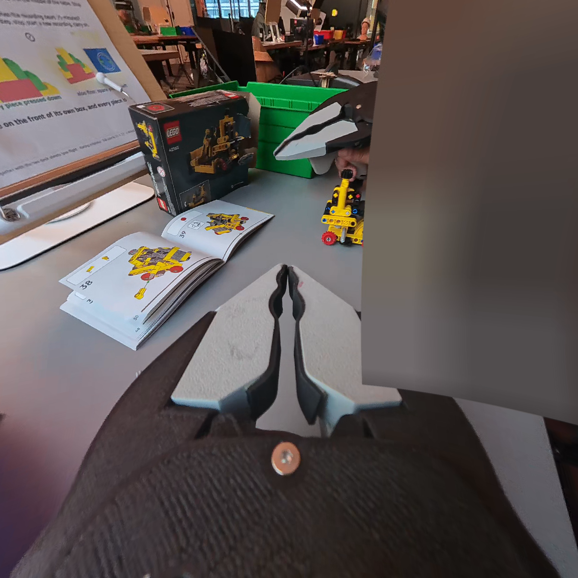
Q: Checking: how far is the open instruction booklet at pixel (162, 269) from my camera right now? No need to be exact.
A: Approx. 9 in.
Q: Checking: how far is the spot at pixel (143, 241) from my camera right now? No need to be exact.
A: Approx. 10 in.
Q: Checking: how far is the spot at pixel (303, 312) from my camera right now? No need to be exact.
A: Approx. 4 in.
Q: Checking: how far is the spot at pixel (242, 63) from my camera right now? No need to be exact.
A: Approx. 32 in.
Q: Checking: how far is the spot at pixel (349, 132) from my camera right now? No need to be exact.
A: Approx. 11 in.
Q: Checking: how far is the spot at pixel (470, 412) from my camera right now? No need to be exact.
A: Approx. 7 in.
